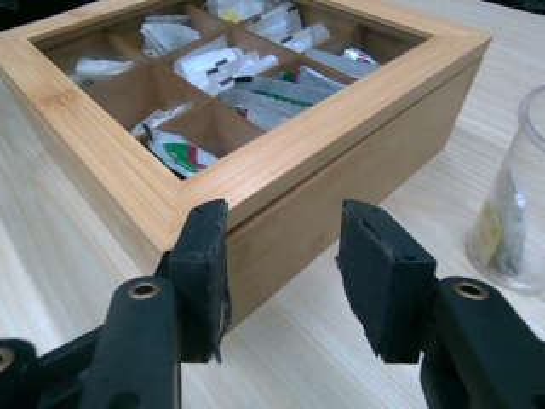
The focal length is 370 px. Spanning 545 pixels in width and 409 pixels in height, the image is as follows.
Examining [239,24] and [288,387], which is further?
[239,24]

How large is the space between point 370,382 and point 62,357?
6.18 inches

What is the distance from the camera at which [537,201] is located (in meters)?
0.167

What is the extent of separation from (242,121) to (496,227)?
14.1 cm

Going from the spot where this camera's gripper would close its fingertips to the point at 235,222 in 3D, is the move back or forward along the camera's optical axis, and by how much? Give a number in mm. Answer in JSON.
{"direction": "forward", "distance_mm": 28}

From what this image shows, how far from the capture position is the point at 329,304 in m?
0.207

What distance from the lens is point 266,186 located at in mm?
143

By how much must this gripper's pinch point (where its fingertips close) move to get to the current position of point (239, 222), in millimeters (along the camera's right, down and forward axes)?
(-15, 0, 29)

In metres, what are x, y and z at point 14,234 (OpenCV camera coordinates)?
(-0.176, 0.020, 0.241)

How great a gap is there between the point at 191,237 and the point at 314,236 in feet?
0.434

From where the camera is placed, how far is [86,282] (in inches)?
8.54

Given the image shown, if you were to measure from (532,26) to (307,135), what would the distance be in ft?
1.344

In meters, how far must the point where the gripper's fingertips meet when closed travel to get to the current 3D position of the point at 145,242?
0.056

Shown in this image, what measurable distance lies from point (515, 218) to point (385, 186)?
0.077 meters

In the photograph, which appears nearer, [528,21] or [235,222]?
[235,222]

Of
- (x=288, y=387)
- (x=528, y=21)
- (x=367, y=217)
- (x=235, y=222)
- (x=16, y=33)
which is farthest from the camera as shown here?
(x=528, y=21)

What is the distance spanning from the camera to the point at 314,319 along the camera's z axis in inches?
7.92

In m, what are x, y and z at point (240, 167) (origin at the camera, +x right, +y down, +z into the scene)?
(-0.013, -0.015, 0.148)

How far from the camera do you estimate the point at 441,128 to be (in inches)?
10.13

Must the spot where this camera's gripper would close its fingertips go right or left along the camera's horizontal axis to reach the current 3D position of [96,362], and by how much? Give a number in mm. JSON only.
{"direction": "left", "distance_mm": 27}

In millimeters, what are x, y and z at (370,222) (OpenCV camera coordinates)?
(22, 4, 84)

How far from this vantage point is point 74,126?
166 millimetres

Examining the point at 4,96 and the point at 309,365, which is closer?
the point at 309,365

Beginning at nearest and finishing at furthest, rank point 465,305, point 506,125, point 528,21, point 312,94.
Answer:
1. point 465,305
2. point 312,94
3. point 506,125
4. point 528,21

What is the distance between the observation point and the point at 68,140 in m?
0.159

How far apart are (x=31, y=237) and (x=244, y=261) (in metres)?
0.168

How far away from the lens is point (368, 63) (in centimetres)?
23.9
